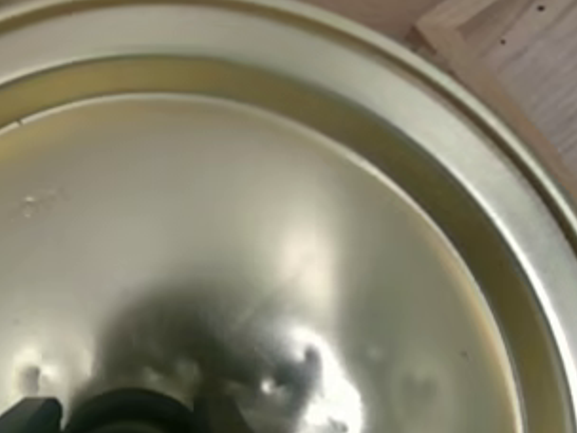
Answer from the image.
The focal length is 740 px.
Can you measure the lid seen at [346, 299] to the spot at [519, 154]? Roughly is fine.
40 millimeters
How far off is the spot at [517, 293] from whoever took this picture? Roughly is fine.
137 millimeters
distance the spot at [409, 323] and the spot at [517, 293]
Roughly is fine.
20 millimeters
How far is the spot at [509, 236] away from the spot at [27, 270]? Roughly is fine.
89 millimeters
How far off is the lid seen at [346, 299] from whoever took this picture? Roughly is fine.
139 millimeters
